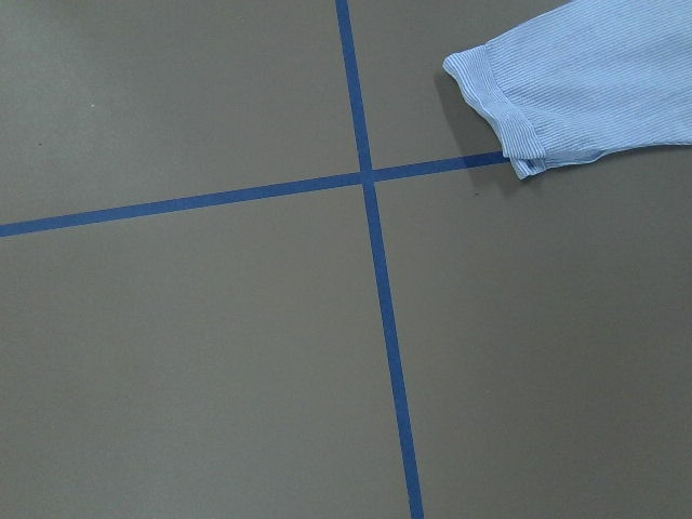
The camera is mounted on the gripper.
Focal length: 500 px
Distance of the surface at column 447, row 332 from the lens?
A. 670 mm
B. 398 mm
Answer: B. 398 mm
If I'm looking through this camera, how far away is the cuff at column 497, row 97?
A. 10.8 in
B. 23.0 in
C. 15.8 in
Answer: C. 15.8 in
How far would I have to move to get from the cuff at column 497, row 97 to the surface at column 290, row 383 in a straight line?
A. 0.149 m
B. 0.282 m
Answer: B. 0.282 m
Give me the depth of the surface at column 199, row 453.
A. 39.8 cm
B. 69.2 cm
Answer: A. 39.8 cm
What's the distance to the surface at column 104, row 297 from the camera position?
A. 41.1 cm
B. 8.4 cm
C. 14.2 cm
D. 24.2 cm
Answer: A. 41.1 cm
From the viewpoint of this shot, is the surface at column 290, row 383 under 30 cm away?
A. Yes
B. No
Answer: B. No
